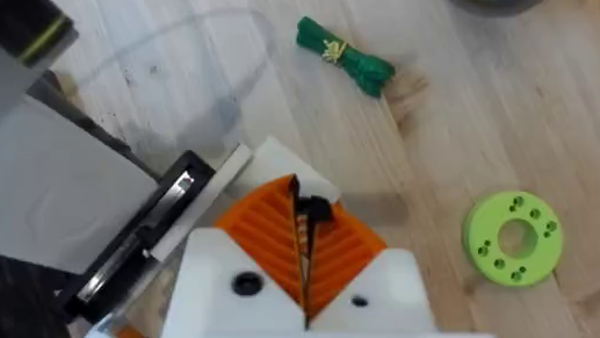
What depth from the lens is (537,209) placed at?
393mm

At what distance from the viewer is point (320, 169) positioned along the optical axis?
407mm

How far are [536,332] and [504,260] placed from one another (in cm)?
8.4

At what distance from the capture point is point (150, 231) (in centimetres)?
20.5

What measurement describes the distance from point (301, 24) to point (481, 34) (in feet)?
0.59

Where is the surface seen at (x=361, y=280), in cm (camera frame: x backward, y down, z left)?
(-15.0, 4.0, -2.2)

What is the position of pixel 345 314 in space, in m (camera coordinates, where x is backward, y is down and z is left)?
(-0.133, 0.046, -0.014)

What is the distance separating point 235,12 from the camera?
415mm

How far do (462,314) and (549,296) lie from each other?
87 mm

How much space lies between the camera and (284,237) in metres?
0.17

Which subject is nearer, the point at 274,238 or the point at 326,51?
the point at 274,238

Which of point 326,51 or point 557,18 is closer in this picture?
point 326,51

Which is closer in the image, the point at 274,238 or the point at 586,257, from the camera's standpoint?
the point at 274,238

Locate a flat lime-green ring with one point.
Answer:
[515, 239]

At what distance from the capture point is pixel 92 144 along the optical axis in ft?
0.58

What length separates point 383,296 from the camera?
0.469 ft

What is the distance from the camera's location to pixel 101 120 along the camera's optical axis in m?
0.40
